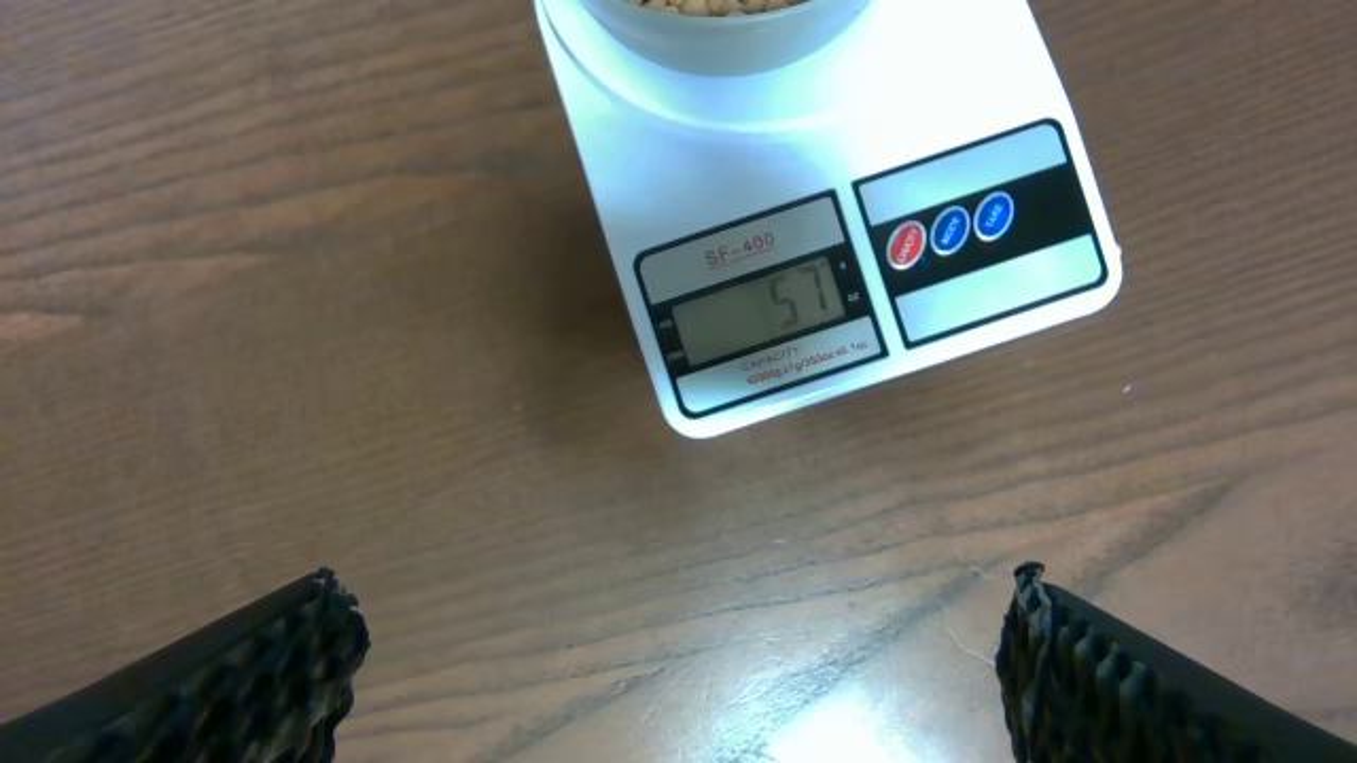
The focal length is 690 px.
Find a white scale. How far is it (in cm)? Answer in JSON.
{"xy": [851, 200], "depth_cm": 21.6}
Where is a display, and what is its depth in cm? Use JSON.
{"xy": [774, 306], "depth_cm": 21.7}
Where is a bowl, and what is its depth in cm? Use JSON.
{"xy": [724, 45], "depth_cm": 17.3}
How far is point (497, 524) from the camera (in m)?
0.234
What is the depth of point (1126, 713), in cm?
7.3
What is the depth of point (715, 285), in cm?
21.7
